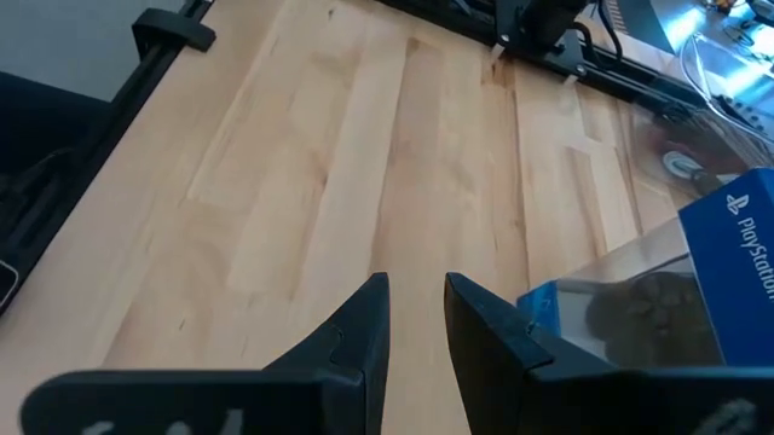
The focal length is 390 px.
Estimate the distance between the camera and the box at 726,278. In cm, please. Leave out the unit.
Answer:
16.4
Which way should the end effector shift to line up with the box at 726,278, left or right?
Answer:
right
